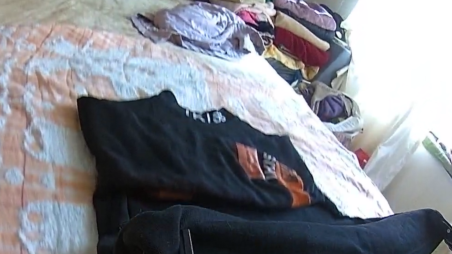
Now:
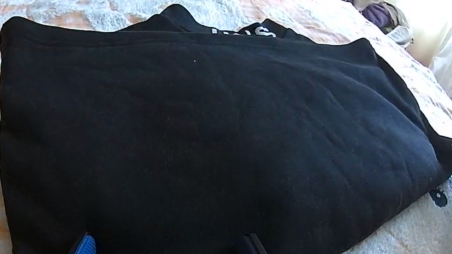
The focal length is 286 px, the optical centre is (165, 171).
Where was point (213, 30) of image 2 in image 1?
[187, 112]
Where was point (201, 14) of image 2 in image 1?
[181, 96]
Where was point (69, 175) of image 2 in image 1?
[117, 165]
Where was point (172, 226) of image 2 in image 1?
[158, 194]
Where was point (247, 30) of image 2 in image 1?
[208, 114]
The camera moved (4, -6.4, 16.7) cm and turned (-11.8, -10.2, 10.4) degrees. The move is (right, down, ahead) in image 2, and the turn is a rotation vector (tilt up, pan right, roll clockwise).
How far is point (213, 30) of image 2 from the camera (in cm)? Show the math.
Match in image 1: (187, 112)
Lens distortion: too large to triangulate
Depth by eye ≈ 25.9 cm
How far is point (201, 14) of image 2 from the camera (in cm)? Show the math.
Match in image 1: (181, 96)
Lens distortion: too large to triangulate
Depth by eye ≈ 31.6 cm
